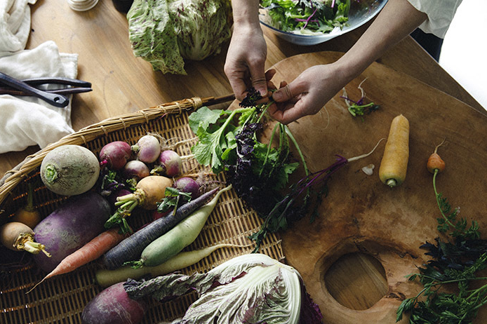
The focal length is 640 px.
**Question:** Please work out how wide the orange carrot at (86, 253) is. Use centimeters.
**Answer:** 2.5 cm

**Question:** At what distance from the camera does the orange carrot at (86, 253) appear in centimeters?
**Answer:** 91.4 cm

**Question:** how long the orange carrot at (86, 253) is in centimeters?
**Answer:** 16.0 cm

